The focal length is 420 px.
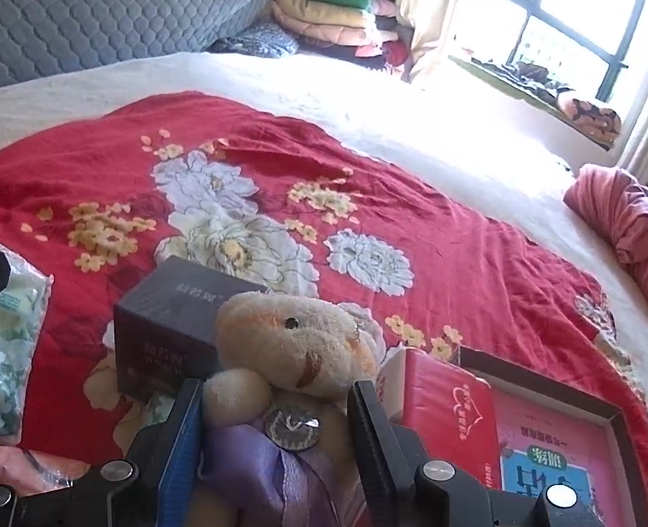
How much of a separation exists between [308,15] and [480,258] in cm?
158.9

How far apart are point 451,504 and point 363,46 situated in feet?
6.461

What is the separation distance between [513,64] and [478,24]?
1.439 feet

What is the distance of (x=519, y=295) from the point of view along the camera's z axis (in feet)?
1.649

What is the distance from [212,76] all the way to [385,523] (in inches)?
38.37

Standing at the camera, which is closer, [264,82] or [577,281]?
[577,281]

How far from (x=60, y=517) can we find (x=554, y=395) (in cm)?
40.3

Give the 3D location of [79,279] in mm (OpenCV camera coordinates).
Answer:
(-192, 11, 290)

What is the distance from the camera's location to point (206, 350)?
0.698 ft

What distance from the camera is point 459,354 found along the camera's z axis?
330 mm

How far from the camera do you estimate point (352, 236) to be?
0.492m

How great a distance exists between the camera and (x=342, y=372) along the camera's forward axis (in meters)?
0.117

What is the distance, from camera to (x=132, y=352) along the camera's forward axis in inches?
8.84

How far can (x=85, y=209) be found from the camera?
0.354 metres

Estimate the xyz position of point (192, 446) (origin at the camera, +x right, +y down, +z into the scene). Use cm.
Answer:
(-3.1, 4.4, 9.1)

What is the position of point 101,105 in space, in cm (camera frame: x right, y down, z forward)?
(-35.9, -26.6, 58.3)

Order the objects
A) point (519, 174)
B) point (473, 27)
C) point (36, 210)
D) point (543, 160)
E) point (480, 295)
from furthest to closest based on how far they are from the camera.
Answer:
point (473, 27) → point (543, 160) → point (519, 174) → point (480, 295) → point (36, 210)

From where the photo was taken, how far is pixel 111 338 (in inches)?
10.51

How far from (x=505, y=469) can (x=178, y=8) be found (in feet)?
4.197

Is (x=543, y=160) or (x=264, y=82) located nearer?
(x=264, y=82)

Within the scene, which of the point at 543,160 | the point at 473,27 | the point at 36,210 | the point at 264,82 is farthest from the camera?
the point at 473,27

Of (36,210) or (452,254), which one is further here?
(452,254)

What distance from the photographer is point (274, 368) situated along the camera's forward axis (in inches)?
4.55
